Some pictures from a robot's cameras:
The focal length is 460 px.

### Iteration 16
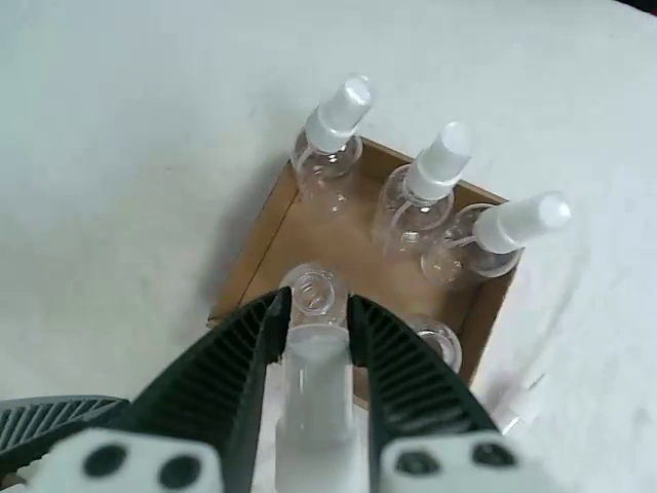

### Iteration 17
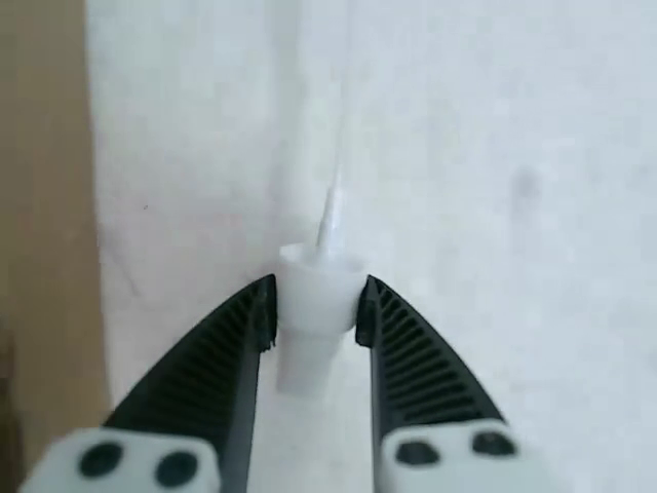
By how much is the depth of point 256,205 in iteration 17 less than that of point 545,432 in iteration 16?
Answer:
0.169 m.
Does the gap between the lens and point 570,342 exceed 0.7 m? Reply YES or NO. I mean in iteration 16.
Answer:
NO.
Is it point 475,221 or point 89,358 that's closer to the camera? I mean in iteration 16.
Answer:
Point 475,221.
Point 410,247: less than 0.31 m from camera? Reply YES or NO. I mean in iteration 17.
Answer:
YES.
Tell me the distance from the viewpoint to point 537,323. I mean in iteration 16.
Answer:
0.345 m.
